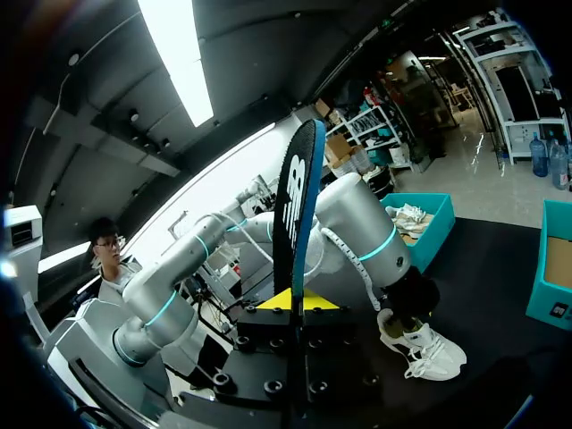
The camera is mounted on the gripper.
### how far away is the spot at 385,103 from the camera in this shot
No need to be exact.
Around 2.6 m

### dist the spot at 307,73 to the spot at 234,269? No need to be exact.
Around 4.5 m

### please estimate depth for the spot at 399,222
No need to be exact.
Around 0.7 m

